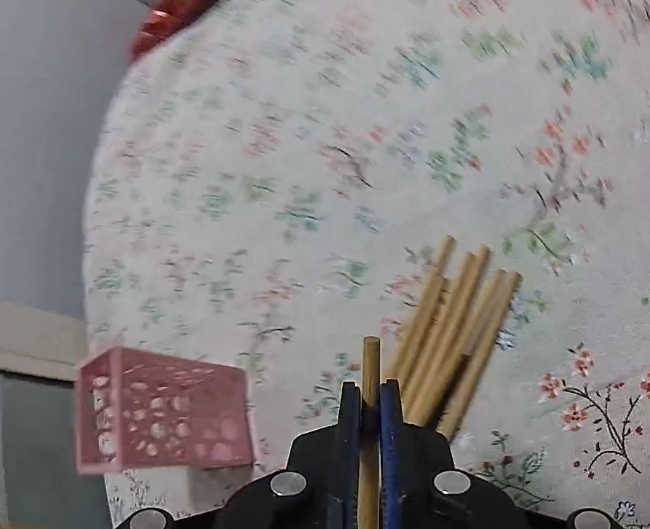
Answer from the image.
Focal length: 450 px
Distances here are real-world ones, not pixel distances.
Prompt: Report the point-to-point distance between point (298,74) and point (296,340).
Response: around 21.9 centimetres

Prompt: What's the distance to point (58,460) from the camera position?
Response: around 41.7 centimetres

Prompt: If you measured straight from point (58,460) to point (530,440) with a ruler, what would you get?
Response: around 49.4 centimetres

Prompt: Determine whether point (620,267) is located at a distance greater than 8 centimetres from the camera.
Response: yes

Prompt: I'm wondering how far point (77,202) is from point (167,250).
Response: around 38.8 centimetres

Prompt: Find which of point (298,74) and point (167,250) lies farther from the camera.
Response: point (167,250)

